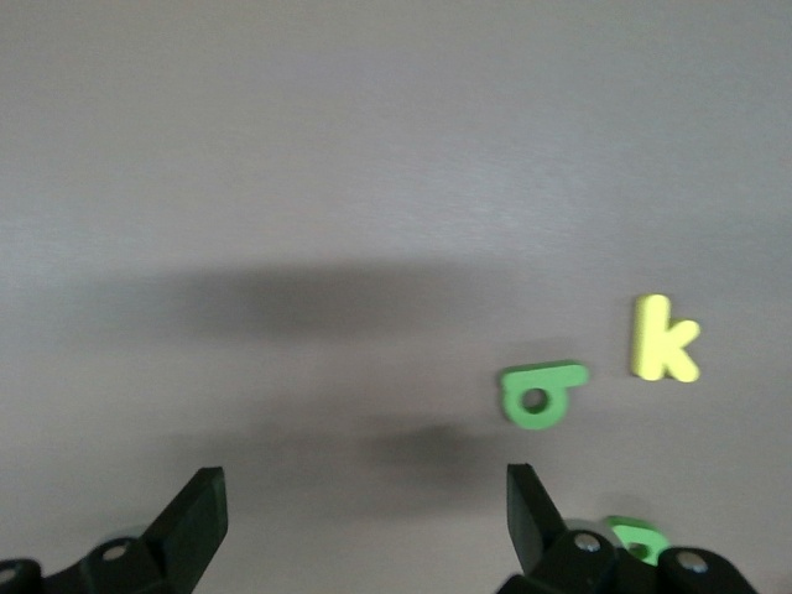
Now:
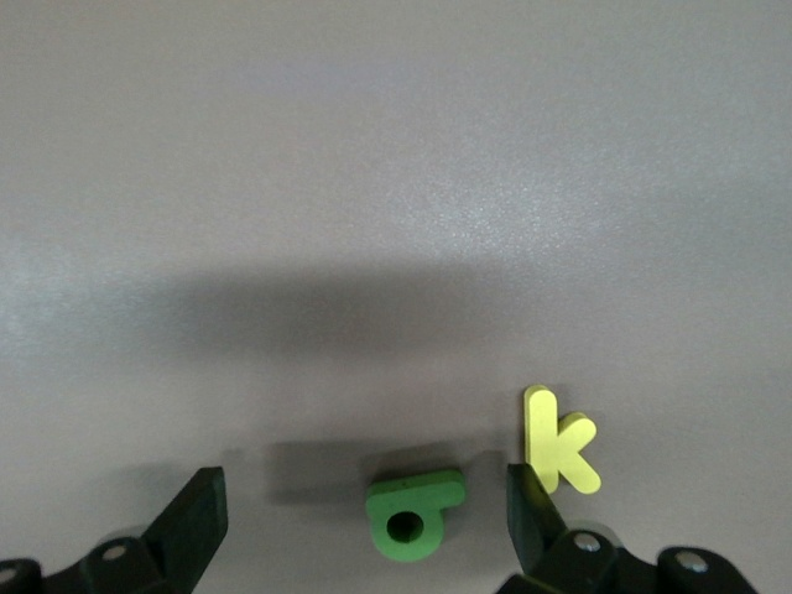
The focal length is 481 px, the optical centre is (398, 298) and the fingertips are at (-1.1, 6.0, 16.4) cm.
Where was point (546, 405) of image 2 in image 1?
[659, 306]
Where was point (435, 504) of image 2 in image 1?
[561, 383]
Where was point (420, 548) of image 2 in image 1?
[547, 418]
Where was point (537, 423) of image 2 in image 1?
[650, 322]
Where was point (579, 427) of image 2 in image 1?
[685, 327]
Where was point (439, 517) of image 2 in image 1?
[564, 394]
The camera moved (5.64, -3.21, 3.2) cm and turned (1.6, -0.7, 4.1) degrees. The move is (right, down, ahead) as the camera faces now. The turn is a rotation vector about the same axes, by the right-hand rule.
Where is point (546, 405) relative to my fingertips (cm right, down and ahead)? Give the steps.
Same point in image 1: (659, 306)
Lens distortion: small
With the camera's turn undone = (659, 306) rotated by (-1.6, 0.7, -4.1) degrees = (667, 300)
Disparity in x = 667 - 546 = 121 px
Pixels from centre = 667 - 398 = 269 px
Depth = (focal length × move right - pixels from centre × move ahead) / disparity = (481 × 5.64 - 269 × 3.2) / 121 = (2712.84 - 860.8) / 121 = 1852.04 / 121 = 15.3 cm
Right of the camera = (x - centre x) × depth / focal length = (546 - 398) × 15.3 / 481 = 4.7 cm
Down from the camera = (y - centre y) × depth / focal length = (405 - 298) × 15.3 / 481 = 3.4 cm
From the fingertips = (right, down, depth) - fingertips = (4.7, 3.4, 15.3) - (-1.1, 6.0, 16.4) = (5.8, -2.6, -1.1) cm
Between the fingers? no
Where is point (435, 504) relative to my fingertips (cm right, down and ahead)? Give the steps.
Same point in image 1: (561, 383)
Lens distortion: small
With the camera's turn undone = (561, 383) rotated by (-1.6, 0.7, -4.1) degrees = (575, 385)
Disparity in x = 575 - 435 = 140 px
Pixels from centre = 575 - 398 = 177 px
Depth = (focal length × move right - pixels from centre × move ahead) / disparity = (481 × 5.64 - 177 × 3.2) / 140 = (2712.84 - 566.4) / 140 = 2146.44 / 140 = 15.3 cm
Right of the camera = (x - centre x) × depth / focal length = (435 - 398) × 15.3 / 481 = 1.2 cm
Down from the camera = (y - centre y) × depth / focal length = (504 - 298) × 15.3 / 481 = 6.6 cm
From the fingertips = (right, down, depth) - fingertips = (1.2, 6.6, 15.3) - (-1.1, 6.0, 16.4) = (2.3, 0.6, -1.1) cm
Between the fingers? maybe
